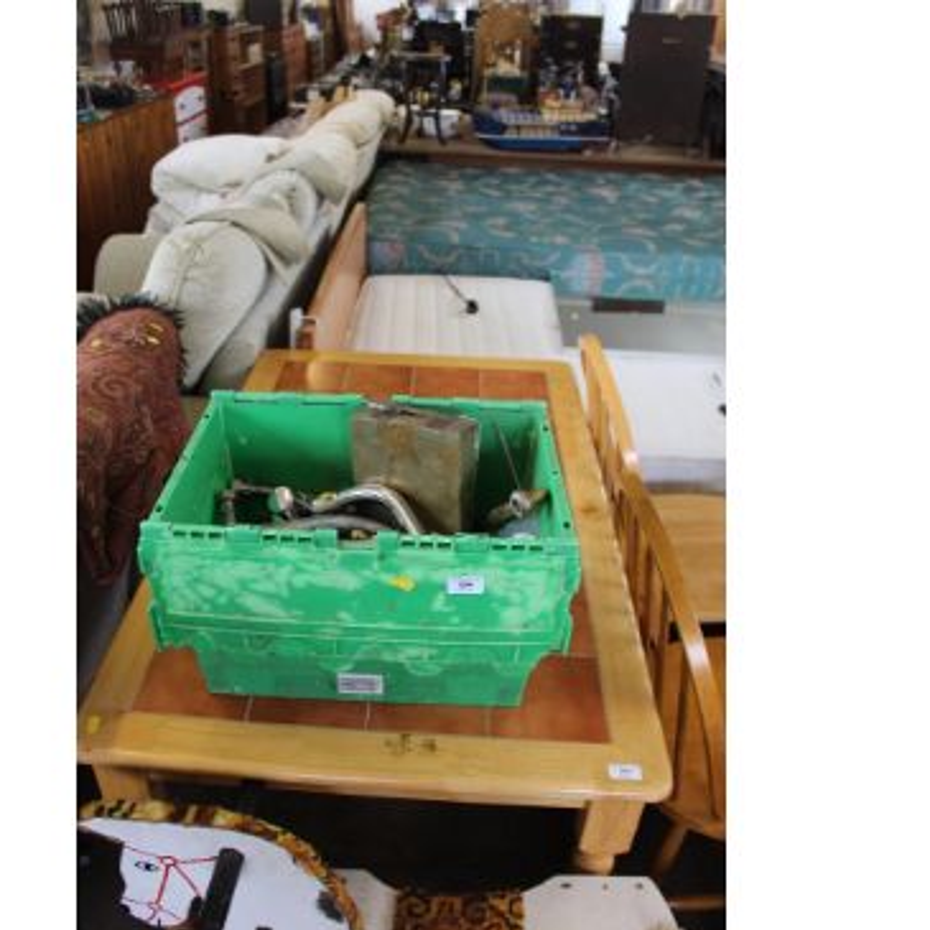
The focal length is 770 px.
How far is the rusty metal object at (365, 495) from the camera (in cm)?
76.6
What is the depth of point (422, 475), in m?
0.779
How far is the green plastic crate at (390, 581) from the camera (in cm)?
64.4
